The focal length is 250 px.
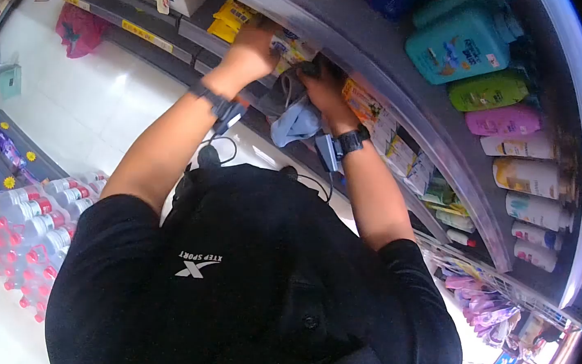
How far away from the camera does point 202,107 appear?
1.103ft

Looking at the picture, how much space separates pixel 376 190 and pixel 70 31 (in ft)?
5.760

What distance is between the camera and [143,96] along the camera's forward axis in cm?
125.6

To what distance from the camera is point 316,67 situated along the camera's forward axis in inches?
18.28

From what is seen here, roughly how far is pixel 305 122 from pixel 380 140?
9.64 inches

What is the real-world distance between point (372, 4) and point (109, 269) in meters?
0.495

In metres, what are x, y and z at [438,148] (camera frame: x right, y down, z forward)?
(0.258, -0.053, 0.374)

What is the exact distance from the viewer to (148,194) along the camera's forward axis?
293mm

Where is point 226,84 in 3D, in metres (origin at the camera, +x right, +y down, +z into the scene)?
(-0.093, -0.149, 0.351)

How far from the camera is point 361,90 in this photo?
0.528m

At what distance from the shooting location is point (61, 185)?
770 millimetres

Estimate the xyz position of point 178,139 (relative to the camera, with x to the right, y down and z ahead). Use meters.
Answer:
(-0.156, -0.060, 0.322)

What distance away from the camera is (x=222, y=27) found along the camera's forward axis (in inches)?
20.31

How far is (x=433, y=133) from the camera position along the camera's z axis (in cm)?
36.1

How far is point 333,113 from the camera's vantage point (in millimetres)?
434

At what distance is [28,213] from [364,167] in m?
1.014
